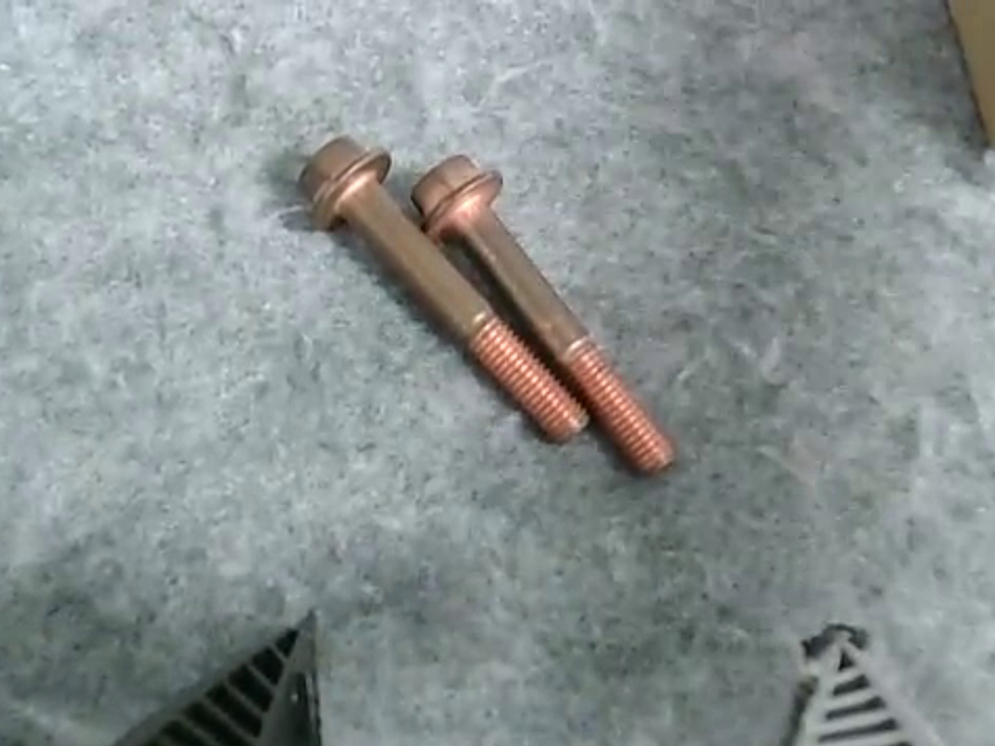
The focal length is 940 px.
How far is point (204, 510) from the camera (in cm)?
17.5
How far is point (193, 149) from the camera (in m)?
0.201
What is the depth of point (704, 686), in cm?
17.9
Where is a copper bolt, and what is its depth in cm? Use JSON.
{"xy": [344, 177], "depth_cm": 18.7}
